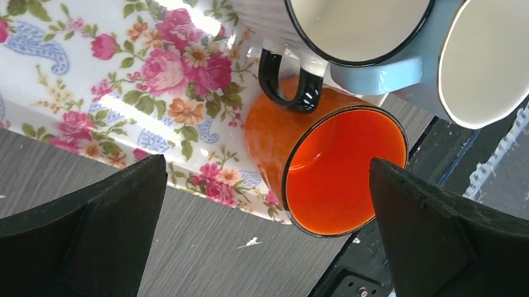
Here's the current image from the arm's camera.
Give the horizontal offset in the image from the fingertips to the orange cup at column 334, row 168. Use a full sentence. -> Taken left-right from the claw, the orange cup at column 334, row 168 is located 2.0 inches right.
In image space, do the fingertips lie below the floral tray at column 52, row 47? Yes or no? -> Yes.
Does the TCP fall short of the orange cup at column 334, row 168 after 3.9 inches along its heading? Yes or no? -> No
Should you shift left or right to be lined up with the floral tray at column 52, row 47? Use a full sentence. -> With the gripper as reference, the floral tray at column 52, row 47 sits to the left.
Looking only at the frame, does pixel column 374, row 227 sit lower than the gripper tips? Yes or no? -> Yes.
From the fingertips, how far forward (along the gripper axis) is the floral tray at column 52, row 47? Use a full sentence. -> Only counting the approach direction, the floral tray at column 52, row 47 is forward of the fingertip plane by 3.1 inches.
